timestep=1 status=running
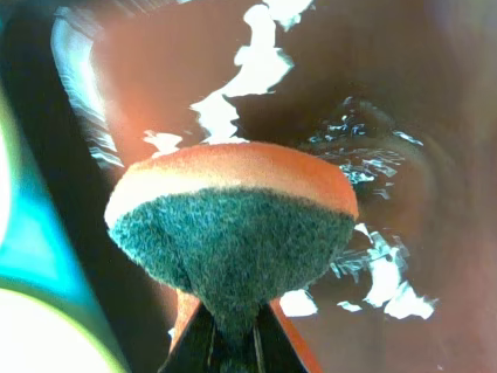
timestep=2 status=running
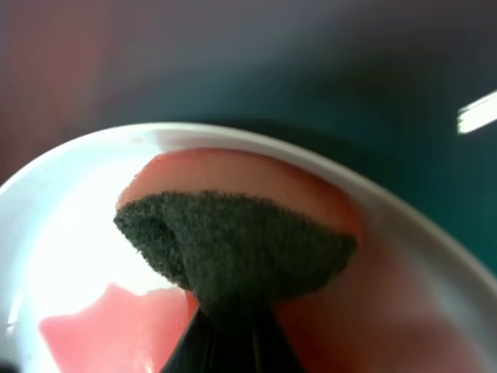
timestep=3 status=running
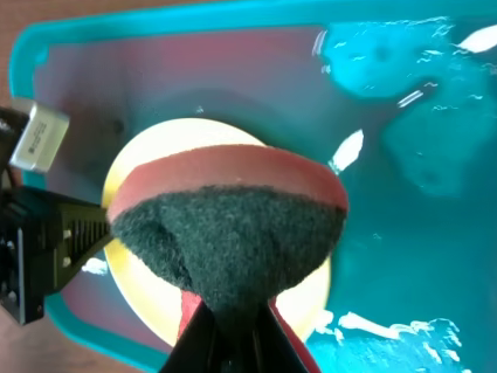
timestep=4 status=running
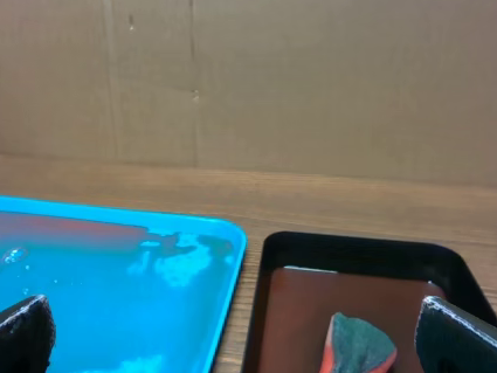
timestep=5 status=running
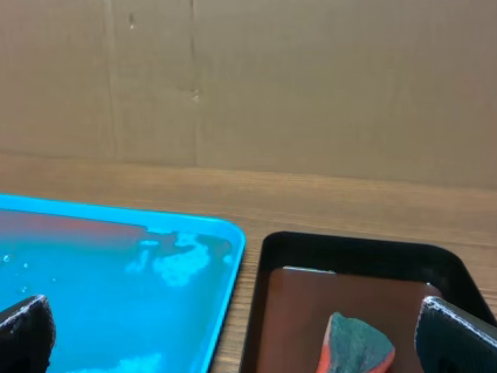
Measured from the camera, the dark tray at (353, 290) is 38.0 centimetres away.
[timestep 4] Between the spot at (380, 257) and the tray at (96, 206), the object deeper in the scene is the tray at (96, 206).
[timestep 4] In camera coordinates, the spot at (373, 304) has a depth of 36.1 centimetres.
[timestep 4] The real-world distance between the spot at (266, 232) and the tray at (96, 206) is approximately 22.7 centimetres.
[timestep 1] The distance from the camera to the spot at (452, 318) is 16.5 centimetres.
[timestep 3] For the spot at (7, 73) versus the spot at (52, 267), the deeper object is the spot at (7, 73).
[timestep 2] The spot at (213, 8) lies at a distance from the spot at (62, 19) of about 5.4 centimetres.
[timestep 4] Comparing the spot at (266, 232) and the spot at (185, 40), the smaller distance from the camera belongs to the spot at (266, 232).
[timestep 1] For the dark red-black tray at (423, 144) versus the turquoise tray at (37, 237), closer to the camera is the dark red-black tray.
